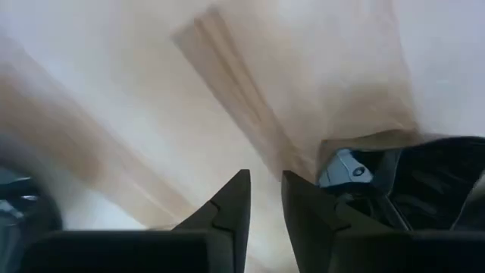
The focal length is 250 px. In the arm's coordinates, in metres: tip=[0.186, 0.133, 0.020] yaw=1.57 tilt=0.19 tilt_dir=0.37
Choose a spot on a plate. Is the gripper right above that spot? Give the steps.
Plate: at (432, 189)
Spot straight below the gripper: (261, 150)
Offset right in the image: about 0.073 m
Offset up in the image: about -0.003 m
Image right, in the arm's axes = (cos(yaw), sin(yaw)) = (cos(1.57), sin(1.57)) = (0.001, 1.000)
Image up, in the arm's axes = (-sin(yaw), cos(yaw)) = (-1.000, 0.001)
Move = offset right * image right + offset up * image up = 0.073 * (0.001, 1.000) + (-0.003) * (-1.000, 0.001) = (0.003, 0.073) m
Goal = tip + move = (0.186, 0.133) + (0.003, 0.073) = (0.189, 0.206) m
Length of the move = sqrt(0.003^2 + 0.073^2) = 0.073 m
Lined up (within 0.02 m)? 0.073 >= 0.02, so no
